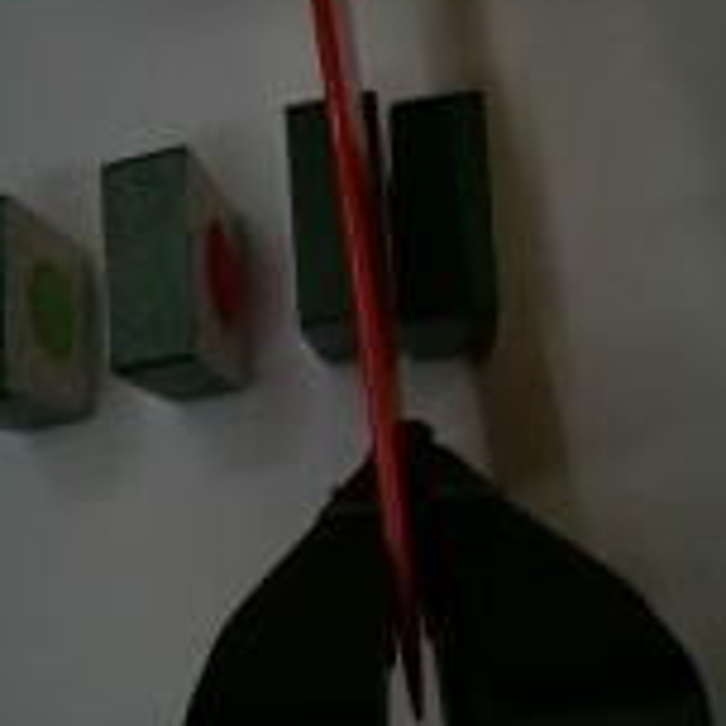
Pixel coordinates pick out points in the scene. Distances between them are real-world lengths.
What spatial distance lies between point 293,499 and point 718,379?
100 mm

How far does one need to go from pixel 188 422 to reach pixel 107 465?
2.3 cm

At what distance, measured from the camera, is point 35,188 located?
20.1 centimetres

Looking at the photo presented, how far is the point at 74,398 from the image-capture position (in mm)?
182

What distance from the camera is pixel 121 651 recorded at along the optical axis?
18.6 centimetres

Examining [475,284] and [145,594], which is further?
[145,594]

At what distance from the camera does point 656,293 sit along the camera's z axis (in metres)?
0.171

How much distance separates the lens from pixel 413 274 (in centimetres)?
14.8

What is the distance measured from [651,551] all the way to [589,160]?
0.228ft

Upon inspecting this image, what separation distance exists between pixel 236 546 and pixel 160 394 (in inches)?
1.32

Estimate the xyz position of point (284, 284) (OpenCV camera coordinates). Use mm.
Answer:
(-19, -15, 187)

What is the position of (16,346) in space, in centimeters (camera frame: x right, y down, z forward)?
(-7.4, -0.3, 16.1)

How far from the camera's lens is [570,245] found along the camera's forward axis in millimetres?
175

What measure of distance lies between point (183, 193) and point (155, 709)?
0.095 meters

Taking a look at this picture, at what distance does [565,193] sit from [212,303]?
3.30 inches

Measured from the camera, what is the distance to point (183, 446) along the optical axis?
187 millimetres

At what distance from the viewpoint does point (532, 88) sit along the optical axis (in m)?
0.180

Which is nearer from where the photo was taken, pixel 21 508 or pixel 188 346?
pixel 188 346

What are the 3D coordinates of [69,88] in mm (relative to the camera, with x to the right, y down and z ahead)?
(-78, -55, 202)

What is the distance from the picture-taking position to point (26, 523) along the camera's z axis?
0.193 meters
